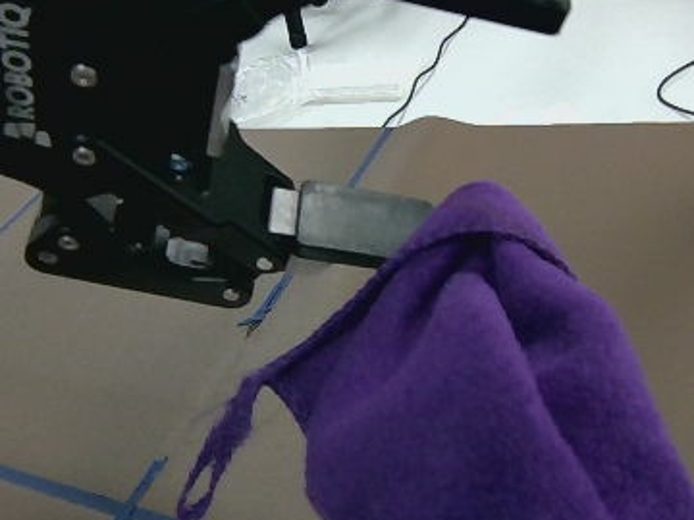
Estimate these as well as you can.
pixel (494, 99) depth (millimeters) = 979
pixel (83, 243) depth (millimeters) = 242
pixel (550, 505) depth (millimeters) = 158
